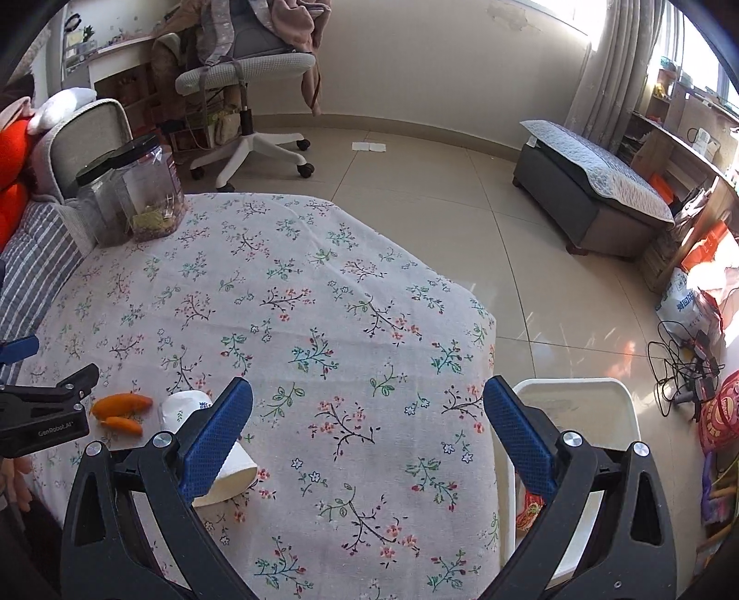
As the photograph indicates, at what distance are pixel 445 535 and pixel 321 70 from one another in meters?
1.875

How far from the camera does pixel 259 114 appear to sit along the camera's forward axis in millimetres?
1445

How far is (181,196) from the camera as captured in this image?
0.390 m

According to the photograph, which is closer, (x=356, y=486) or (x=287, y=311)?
(x=356, y=486)

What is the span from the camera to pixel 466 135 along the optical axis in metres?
1.407

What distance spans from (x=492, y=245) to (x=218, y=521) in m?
0.935

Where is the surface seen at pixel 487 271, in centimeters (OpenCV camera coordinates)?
(33.6, -8.7, 76.1)

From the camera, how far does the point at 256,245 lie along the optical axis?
0.358 m

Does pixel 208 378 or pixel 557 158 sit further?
pixel 557 158

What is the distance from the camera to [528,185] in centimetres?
107.2

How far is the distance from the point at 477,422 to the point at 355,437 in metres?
0.104

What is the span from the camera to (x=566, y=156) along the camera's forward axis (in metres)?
0.753

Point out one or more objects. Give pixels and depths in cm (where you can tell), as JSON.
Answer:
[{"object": "office chair", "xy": [245, 79], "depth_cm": 60.1}, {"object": "white bin", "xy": [587, 416], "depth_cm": 29.9}, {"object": "orange peel", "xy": [121, 410]}]

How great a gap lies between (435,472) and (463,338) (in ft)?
0.453

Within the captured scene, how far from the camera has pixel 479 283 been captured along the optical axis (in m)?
0.726

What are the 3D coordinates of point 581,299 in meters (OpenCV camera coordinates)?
(0.678, -0.007, 0.727)

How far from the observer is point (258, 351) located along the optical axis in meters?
0.259

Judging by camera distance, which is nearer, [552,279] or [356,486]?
[356,486]
